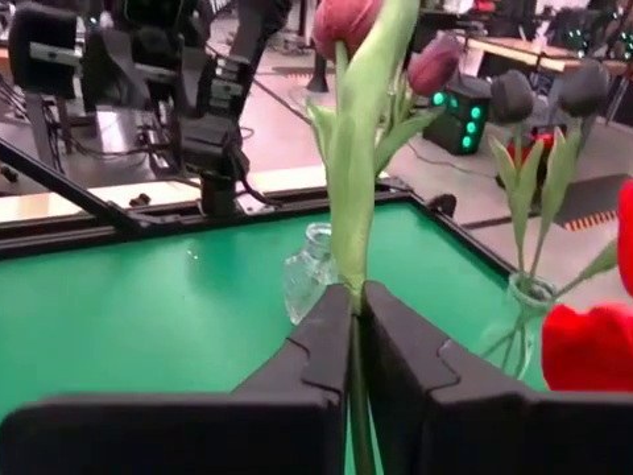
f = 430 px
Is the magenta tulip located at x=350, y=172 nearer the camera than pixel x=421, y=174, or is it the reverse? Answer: magenta tulip located at x=350, y=172
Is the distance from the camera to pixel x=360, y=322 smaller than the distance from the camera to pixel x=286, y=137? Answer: Yes.
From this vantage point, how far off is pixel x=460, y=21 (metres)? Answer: 3.69
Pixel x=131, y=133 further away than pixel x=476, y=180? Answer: No.
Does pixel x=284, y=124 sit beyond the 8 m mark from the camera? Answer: No.
